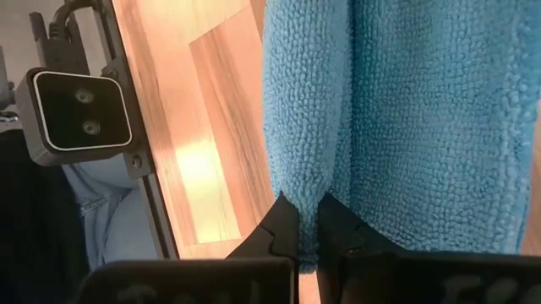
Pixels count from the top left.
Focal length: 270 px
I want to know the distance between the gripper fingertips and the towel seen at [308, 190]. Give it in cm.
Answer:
1.7 cm
